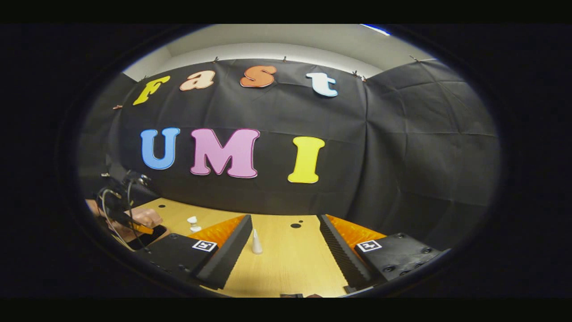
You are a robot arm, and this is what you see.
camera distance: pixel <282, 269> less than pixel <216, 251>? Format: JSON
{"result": false}
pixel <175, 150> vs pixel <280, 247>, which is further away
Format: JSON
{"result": "pixel <175, 150>"}
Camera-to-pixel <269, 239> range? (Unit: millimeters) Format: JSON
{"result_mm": 551}
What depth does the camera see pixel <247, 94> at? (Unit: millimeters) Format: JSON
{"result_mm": 586}
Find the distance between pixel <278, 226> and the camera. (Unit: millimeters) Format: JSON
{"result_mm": 664}
